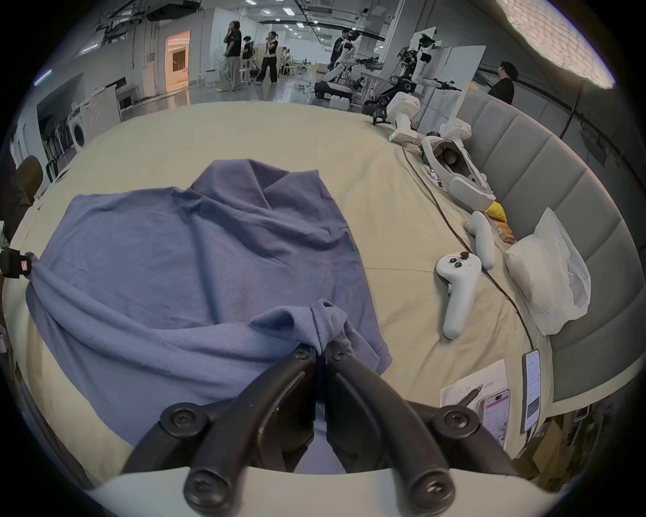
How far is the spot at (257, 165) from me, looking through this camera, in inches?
8.6 in
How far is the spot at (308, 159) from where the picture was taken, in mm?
335 mm
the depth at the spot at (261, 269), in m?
0.194 m
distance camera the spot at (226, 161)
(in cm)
20.3 cm
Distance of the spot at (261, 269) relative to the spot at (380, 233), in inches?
6.5 in
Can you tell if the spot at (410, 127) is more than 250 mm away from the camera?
Yes
